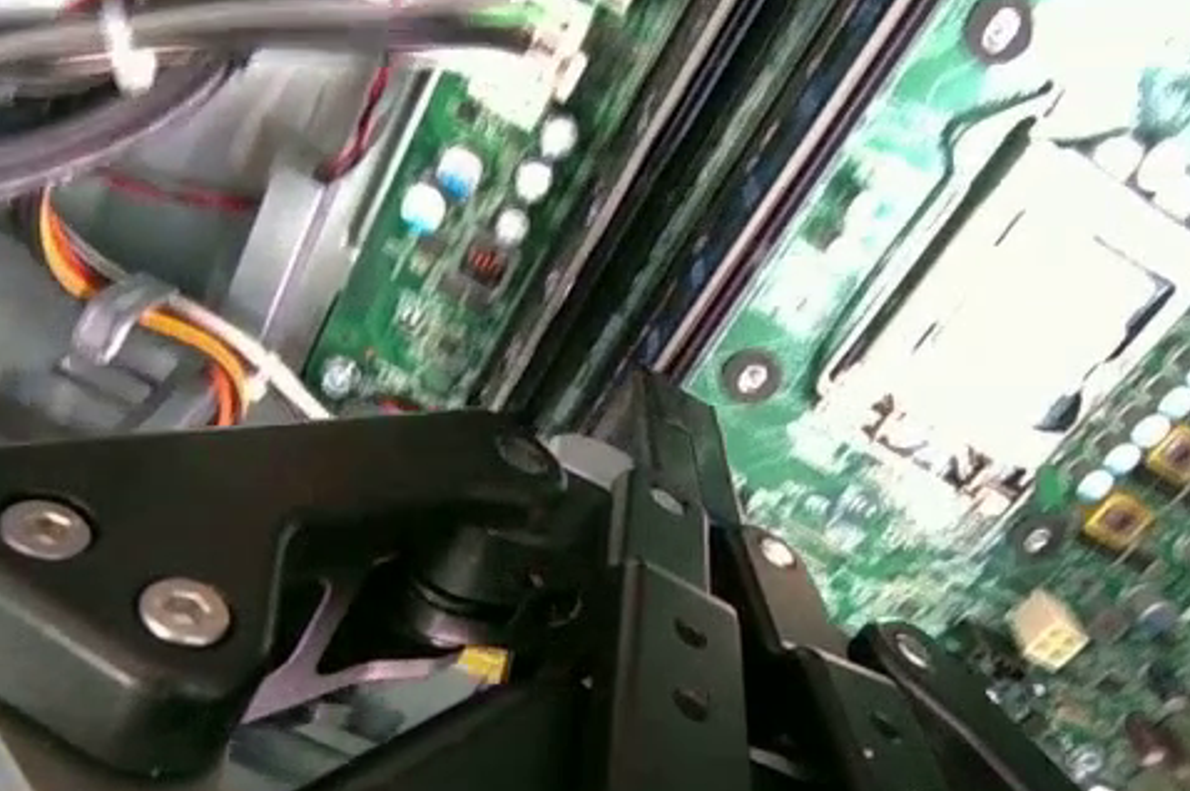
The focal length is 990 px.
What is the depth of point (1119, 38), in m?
0.17
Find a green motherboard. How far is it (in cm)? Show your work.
Position in the image: (441, 282)
Endpoints: (421, 99), (594, 181)
Apparent span = sqrt((594 - 421)**2 + (181 - 99)**2) = 191 px
Real span ~ 3.4 cm
Distance = focal length * real span / apparent span = 990 * 3.4 / 191 = 17.6 cm
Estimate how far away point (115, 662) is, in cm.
6.6
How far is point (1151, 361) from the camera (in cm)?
19.3
